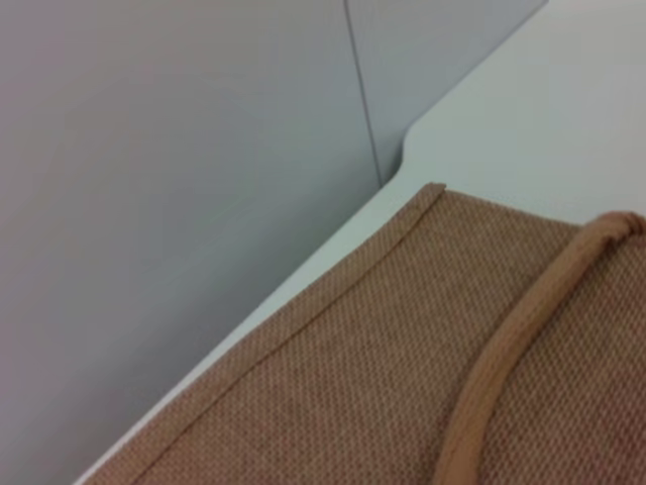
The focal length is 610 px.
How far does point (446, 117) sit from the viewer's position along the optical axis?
428 mm

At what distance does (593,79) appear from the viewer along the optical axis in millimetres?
422

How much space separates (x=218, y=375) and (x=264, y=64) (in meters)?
0.16

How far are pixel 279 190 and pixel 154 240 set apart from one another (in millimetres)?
85

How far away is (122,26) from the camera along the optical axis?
0.26 metres

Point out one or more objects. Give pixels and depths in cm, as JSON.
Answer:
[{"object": "woven bag", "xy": [353, 404], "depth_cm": 23.1}]

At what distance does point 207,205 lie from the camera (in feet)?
1.05

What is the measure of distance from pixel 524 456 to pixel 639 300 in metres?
0.08

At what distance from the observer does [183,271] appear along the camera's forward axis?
0.32 m

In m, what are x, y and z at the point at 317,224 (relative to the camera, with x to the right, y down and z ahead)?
(0.001, -0.013, 0.395)

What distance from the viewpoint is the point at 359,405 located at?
23.1 centimetres

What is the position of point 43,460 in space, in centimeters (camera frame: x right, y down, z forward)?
(-12.9, 10.2, 29.4)

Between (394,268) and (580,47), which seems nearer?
(394,268)

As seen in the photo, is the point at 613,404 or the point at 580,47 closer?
the point at 613,404

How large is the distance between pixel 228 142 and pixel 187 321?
99 millimetres

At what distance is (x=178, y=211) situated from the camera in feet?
1.01

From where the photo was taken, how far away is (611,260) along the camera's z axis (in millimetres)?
253

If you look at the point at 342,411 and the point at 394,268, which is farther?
the point at 394,268
